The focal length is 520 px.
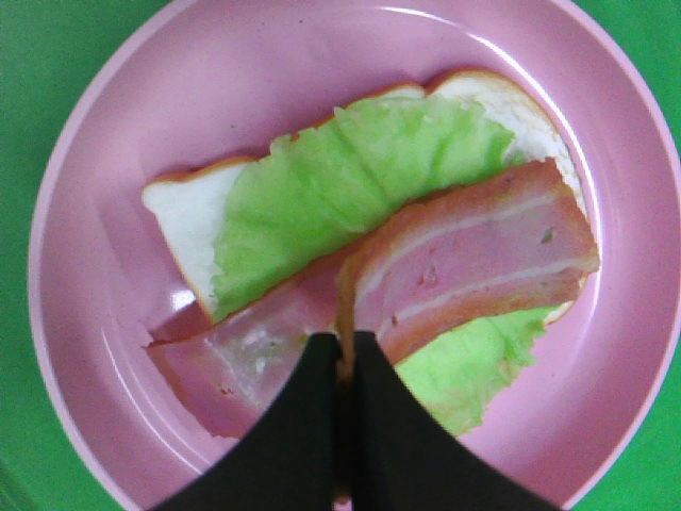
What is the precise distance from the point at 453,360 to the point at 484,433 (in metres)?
0.047

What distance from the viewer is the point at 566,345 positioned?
20.2cm

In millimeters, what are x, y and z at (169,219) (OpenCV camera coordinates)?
(-51, -4, 160)

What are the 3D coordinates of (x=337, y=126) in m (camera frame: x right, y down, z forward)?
(0.000, -0.032, 0.159)

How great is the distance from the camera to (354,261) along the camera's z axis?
15.1cm

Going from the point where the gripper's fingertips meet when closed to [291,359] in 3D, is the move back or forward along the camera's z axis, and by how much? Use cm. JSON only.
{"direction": "forward", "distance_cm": 3.9}

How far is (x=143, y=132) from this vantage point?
6.39 inches

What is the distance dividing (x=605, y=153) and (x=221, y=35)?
0.135 metres

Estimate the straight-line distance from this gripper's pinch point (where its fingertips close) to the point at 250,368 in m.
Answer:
0.048

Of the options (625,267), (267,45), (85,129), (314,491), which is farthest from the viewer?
(625,267)

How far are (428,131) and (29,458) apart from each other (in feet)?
0.590

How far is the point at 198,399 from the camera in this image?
0.172 m

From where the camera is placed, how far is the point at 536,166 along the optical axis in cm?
16.7

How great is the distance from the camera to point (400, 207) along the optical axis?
16.4 cm

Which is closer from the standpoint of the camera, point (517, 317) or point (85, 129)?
point (85, 129)

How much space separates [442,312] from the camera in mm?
162

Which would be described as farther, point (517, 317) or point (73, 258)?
point (517, 317)

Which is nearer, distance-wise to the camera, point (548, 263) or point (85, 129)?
point (85, 129)

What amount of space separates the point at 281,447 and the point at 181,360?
103mm

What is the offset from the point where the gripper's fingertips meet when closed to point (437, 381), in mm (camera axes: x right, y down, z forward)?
(33, 18, 56)

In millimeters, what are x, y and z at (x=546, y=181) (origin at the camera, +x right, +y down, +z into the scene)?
(66, -16, 167)

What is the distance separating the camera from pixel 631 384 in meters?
0.190

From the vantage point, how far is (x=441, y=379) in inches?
6.97

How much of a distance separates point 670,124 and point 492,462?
147 mm

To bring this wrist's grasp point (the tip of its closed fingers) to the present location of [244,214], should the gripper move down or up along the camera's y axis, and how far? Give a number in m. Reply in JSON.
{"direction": "up", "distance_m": 0.037}

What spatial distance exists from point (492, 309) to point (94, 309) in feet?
0.412

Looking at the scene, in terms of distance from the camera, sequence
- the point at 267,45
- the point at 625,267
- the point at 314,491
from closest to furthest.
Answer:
the point at 314,491, the point at 267,45, the point at 625,267
